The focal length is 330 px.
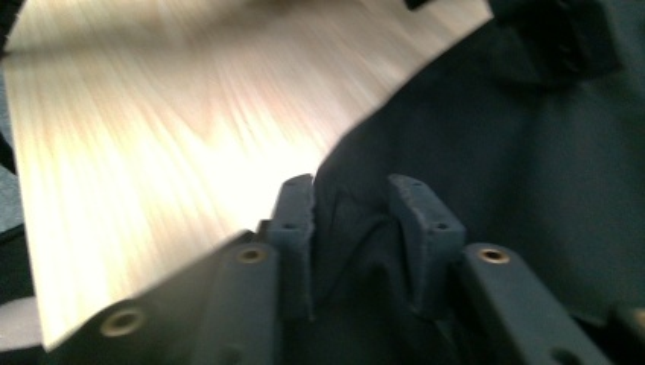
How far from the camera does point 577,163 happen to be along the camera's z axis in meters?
0.128

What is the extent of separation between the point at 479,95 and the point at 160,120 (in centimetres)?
14.9

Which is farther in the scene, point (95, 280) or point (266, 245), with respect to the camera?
point (95, 280)

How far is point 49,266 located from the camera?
0.118m

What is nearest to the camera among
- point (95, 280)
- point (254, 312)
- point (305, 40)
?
point (254, 312)

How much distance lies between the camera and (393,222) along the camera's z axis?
104 millimetres

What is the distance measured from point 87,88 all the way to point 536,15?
7.18 inches

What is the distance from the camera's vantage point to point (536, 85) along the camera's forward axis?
0.156 m

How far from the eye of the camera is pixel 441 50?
16.8 cm

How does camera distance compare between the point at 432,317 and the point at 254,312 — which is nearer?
the point at 254,312

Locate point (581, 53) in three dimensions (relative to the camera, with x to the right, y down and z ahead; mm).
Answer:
(77, -38, 97)

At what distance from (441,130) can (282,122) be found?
7.0 centimetres

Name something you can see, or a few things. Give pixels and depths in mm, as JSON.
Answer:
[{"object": "shorts", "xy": [487, 137], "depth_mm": 142}]

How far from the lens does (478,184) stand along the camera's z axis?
127mm

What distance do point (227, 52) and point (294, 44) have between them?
0.033 meters

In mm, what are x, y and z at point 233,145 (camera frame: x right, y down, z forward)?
(-37, -16, 140)

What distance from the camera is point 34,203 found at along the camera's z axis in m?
0.130

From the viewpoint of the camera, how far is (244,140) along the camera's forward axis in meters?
0.141
